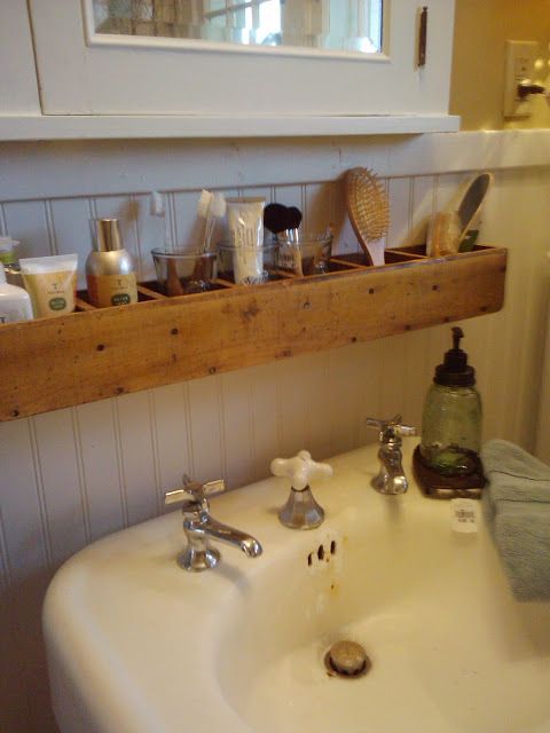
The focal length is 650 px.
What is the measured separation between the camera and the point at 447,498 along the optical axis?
0.85 m

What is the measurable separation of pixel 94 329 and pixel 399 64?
0.48 metres

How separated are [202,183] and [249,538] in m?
0.41

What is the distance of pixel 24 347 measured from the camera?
1.86 ft

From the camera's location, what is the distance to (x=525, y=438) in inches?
48.8

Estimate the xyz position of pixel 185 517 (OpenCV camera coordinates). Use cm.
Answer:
(-10, 16, 70)

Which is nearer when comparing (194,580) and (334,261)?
(194,580)

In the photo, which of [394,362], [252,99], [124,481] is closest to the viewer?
[252,99]

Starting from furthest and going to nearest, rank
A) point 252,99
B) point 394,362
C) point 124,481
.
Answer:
point 394,362
point 124,481
point 252,99

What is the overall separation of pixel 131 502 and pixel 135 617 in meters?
0.22

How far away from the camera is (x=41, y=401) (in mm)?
590

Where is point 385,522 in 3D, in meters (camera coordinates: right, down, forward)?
(0.14, 0.20, 0.83)

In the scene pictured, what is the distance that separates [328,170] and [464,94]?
1.09 ft

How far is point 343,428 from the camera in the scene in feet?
3.28

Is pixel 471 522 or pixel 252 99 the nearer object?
pixel 252 99

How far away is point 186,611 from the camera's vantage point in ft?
2.13

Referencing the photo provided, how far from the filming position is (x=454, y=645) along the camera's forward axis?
79 centimetres

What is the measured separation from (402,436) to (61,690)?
0.53 m

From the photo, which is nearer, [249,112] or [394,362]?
[249,112]

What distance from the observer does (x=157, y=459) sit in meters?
0.83

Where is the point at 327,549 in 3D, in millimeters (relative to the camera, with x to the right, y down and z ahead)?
(63, 222, 789)

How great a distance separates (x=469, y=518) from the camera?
2.69ft

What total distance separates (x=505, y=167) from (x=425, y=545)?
0.63 metres
